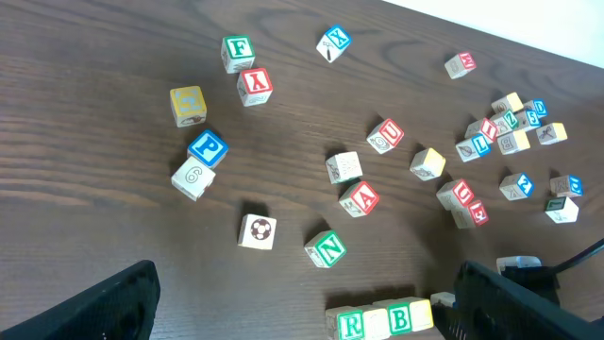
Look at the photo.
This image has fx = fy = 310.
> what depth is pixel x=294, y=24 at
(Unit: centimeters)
42.7 centimeters
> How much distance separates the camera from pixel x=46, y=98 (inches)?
11.6 inches
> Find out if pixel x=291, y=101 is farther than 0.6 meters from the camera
no
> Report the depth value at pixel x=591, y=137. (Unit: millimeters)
628 millimeters
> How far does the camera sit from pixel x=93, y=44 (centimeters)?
32.3 centimeters
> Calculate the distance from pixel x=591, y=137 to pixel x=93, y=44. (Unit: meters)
0.875 meters
